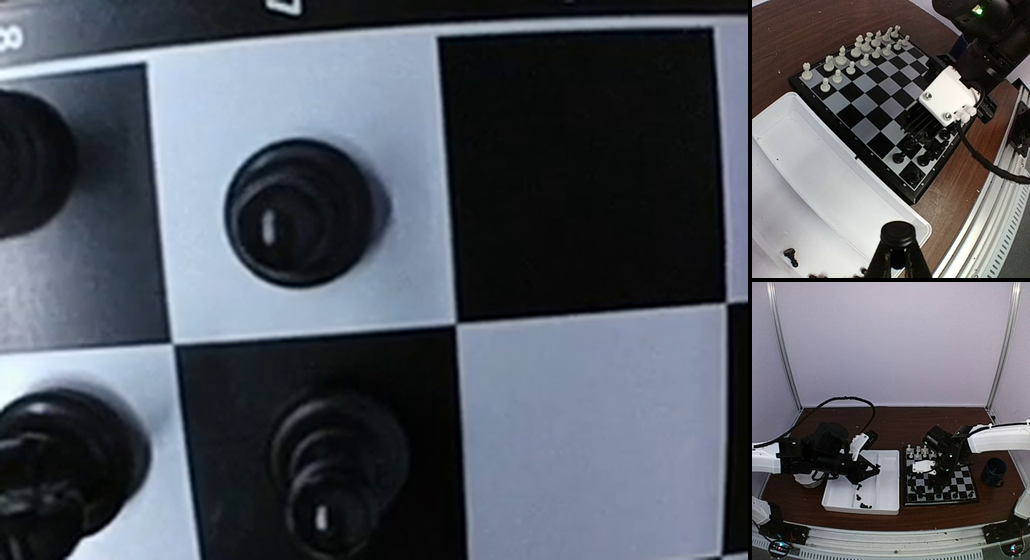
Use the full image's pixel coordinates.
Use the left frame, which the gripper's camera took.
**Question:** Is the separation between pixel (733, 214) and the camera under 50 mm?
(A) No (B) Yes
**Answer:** (A) No

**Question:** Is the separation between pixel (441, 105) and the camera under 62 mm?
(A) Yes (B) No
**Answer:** (B) No

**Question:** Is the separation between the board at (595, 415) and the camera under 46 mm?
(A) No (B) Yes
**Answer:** (A) No

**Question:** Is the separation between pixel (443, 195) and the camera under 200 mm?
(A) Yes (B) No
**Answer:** (A) Yes

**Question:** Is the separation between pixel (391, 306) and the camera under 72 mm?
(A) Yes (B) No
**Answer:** (B) No

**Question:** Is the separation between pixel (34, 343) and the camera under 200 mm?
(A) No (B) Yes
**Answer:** (B) Yes

